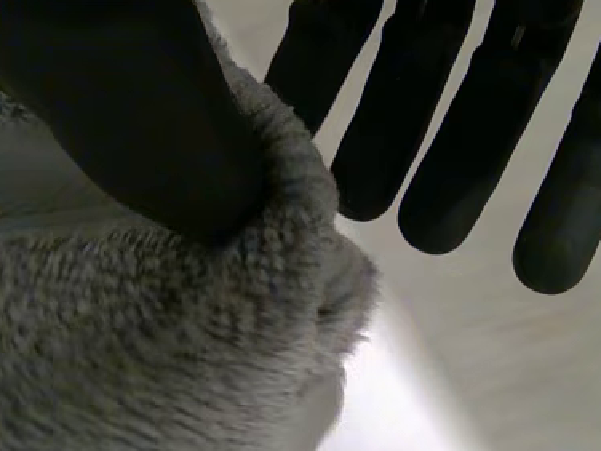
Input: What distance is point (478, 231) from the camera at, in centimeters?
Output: 56.9 centimeters
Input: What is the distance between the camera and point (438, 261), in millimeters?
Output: 592 millimeters
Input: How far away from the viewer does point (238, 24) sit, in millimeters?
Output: 655 millimeters
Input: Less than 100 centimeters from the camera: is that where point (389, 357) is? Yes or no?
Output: Yes
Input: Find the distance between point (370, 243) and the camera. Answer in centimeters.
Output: 62.4 centimeters
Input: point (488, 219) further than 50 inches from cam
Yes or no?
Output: No
